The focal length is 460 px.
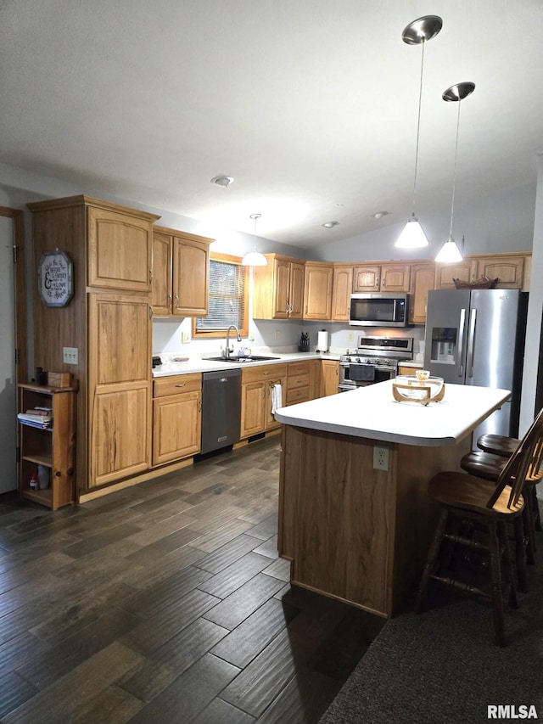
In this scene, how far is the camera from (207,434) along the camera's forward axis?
429 centimetres

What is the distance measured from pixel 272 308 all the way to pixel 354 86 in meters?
3.10

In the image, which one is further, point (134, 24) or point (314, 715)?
point (134, 24)

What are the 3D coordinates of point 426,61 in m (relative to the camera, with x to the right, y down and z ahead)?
(0.89, -1.73, 2.63)

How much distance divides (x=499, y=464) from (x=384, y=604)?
101 centimetres

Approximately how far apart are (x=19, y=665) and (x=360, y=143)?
12.4 feet

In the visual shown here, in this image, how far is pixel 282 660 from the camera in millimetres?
1803

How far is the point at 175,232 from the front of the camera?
4.05 meters

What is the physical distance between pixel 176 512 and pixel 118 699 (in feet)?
5.21

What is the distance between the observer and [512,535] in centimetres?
270

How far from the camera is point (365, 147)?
3.63 meters

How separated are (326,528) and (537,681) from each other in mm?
965

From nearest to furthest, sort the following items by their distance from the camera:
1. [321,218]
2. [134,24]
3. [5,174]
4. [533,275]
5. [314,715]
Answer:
[314,715], [134,24], [5,174], [533,275], [321,218]

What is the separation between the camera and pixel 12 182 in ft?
10.4

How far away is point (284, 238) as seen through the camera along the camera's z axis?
6.07m

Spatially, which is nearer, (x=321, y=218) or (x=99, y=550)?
(x=99, y=550)

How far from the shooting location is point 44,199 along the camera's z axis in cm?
339

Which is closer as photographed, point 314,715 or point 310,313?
point 314,715

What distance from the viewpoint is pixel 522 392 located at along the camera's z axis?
4441mm

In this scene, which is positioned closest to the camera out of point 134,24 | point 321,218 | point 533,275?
point 134,24

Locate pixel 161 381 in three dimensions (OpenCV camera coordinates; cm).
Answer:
(-90, 16, 376)

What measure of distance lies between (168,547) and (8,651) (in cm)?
97

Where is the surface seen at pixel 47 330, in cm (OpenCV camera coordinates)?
(-165, -23, 335)
